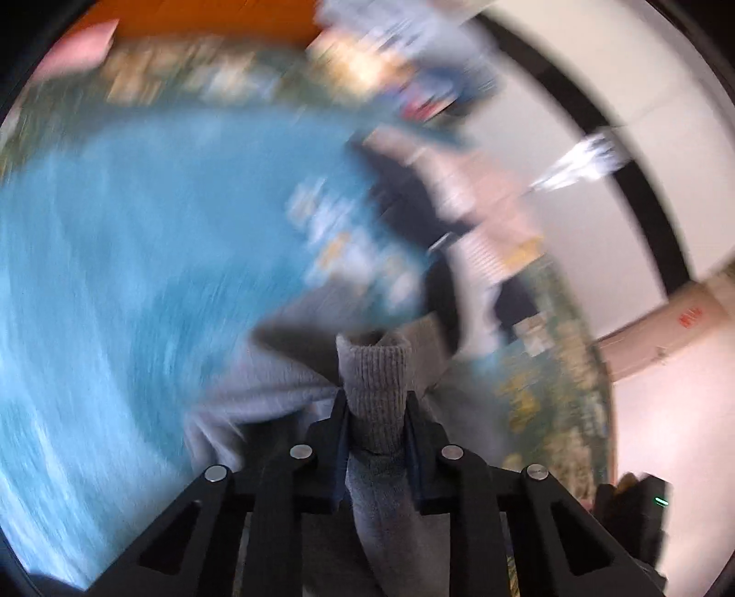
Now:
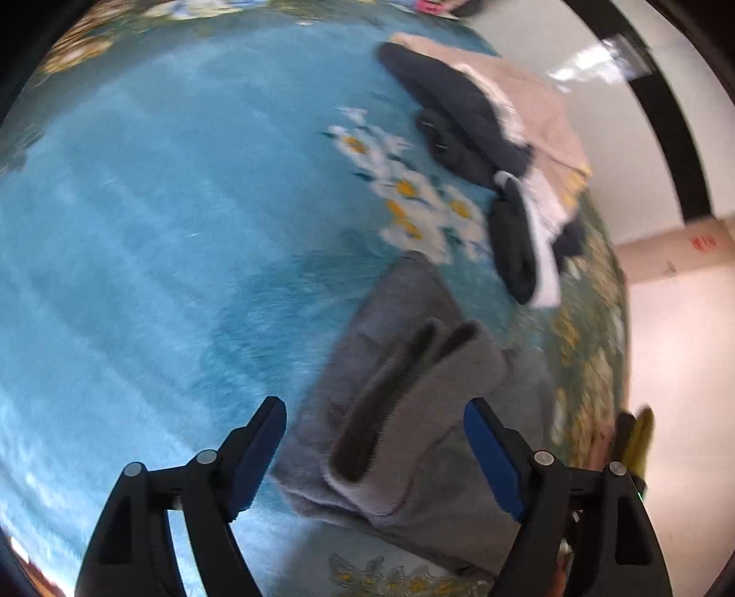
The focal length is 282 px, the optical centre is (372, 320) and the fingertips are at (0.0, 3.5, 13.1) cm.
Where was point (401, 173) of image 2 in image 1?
[345, 225]
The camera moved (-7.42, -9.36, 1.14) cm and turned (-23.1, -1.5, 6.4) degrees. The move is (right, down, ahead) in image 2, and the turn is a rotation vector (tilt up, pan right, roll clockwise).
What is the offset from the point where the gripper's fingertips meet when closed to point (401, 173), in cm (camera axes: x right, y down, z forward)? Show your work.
Same point in image 1: (345, 225)
Lens distortion: too large to triangulate
Depth ≈ 25.8 cm
Right of the camera ≈ 2.9 cm
Down from the camera ≈ -14.9 cm
From the fingertips = (right, down, depth) - fingertips = (2.9, -14.9, 25.8) - (0.0, 3.5, 13.1) = (2.9, -18.4, 12.7) cm
Between the fingers? no
